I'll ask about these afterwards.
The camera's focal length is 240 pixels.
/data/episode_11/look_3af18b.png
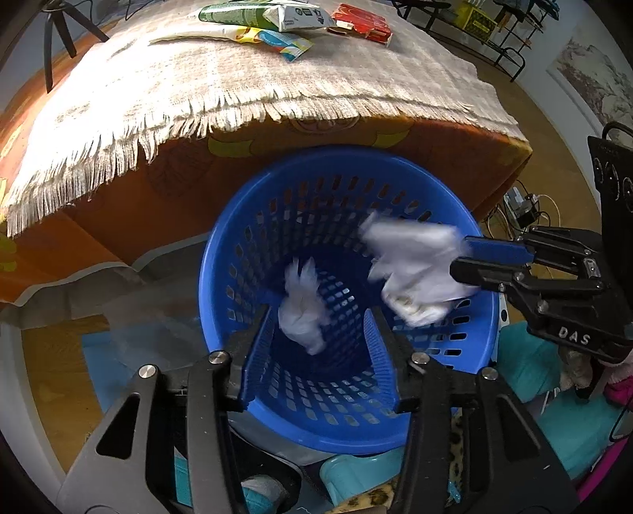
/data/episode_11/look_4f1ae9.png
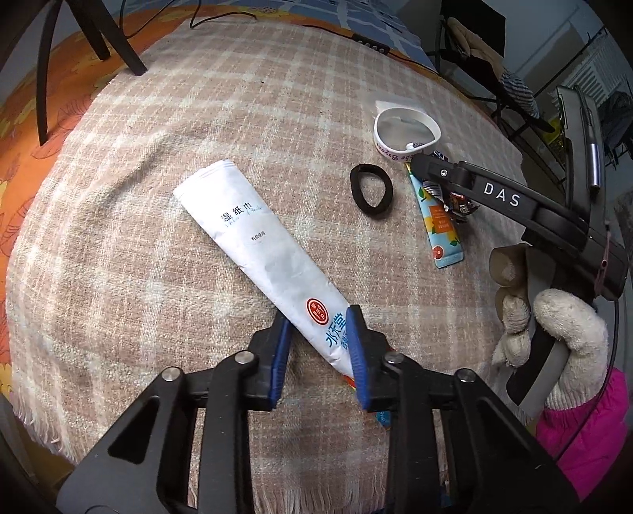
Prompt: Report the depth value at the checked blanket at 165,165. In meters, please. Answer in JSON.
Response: {"estimate_m": 0.125}

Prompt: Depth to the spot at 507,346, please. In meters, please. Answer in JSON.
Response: {"estimate_m": 0.124}

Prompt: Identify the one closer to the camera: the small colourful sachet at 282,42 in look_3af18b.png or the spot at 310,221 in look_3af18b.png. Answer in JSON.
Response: {"estimate": "small colourful sachet at 282,42 in look_3af18b.png"}

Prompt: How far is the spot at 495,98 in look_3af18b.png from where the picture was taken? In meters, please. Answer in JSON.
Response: {"estimate_m": 0.263}

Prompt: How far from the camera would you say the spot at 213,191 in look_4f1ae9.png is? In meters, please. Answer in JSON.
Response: {"estimate_m": 0.112}

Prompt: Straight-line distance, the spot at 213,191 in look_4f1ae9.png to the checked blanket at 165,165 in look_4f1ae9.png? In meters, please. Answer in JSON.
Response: {"estimate_m": 0.052}

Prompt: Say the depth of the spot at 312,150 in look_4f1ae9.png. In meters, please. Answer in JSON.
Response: {"estimate_m": 0.163}

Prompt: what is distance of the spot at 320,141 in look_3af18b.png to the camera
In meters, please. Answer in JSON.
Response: {"estimate_m": 0.173}

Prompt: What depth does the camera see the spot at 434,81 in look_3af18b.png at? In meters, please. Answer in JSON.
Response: {"estimate_m": 0.207}

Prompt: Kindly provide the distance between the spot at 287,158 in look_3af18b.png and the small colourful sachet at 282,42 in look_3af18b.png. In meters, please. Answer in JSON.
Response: {"estimate_m": 0.110}

